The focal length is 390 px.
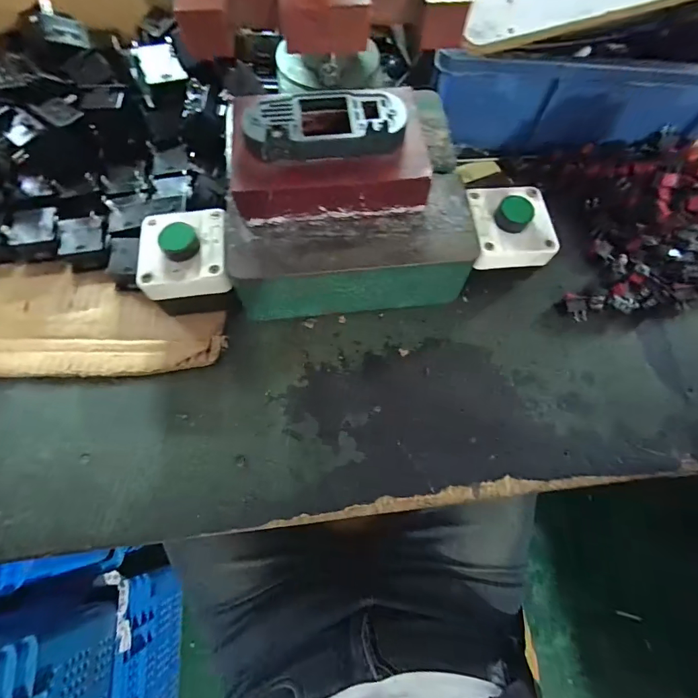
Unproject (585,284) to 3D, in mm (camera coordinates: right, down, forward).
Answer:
(217, -60, 360)

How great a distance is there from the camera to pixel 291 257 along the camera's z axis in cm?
29.1

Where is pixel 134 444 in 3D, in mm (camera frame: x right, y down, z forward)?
(-166, 74, 303)

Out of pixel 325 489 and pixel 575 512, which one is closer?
pixel 325 489

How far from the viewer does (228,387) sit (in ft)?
1.059

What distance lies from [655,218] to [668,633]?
93.0 centimetres

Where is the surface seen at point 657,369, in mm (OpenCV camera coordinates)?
(265, 18, 336)

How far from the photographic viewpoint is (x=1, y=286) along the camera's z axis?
1.116 feet

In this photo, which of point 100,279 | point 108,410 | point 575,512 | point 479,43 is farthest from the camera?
point 575,512

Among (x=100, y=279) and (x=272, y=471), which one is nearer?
(x=272, y=471)

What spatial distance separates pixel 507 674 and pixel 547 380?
267 mm

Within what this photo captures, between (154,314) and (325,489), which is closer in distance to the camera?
(325,489)

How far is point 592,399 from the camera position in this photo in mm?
320

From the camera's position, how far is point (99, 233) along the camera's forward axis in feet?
1.111

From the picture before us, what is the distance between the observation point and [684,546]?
0.797m

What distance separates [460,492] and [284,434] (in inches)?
5.60

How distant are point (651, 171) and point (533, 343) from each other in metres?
0.208

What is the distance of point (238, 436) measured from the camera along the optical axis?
0.308 meters

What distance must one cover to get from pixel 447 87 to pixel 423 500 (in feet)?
1.186

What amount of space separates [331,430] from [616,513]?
95.0 centimetres

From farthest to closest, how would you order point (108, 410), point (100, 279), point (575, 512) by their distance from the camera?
point (575, 512), point (100, 279), point (108, 410)

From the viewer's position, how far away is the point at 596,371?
333 mm

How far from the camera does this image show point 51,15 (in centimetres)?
34.5
